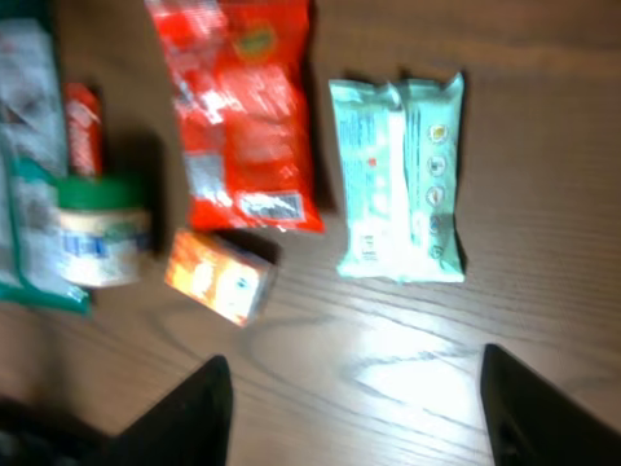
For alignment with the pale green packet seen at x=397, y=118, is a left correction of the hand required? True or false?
false
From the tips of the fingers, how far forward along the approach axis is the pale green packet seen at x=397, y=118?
approx. 188 millimeters
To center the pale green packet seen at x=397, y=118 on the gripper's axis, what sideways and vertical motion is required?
30 millimeters right, then 28 millimeters up
